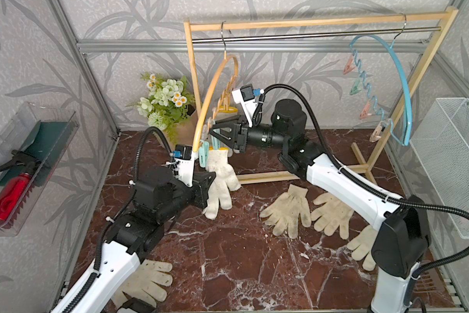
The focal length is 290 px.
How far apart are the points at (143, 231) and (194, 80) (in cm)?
37.1
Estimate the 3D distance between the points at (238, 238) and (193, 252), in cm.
15.0
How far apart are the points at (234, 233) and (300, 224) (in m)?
0.221
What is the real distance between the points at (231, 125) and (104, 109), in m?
0.721
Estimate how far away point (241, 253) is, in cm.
89.5
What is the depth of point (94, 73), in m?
1.042
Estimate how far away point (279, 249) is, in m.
0.896
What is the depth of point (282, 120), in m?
0.600
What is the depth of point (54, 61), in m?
0.882
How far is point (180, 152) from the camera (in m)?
0.619
